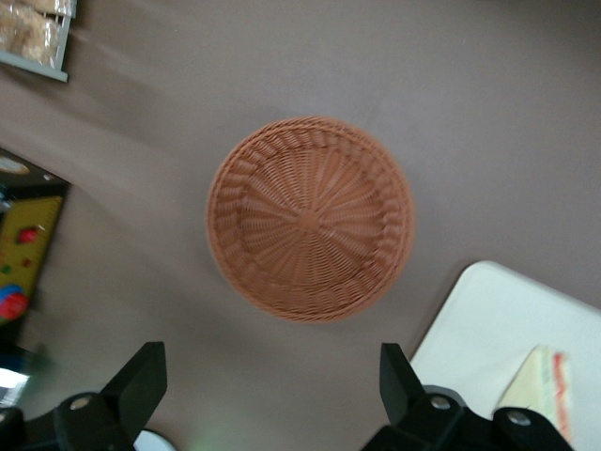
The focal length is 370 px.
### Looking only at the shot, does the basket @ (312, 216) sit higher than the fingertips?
Yes.

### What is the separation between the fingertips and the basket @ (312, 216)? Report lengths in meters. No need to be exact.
0.39m.

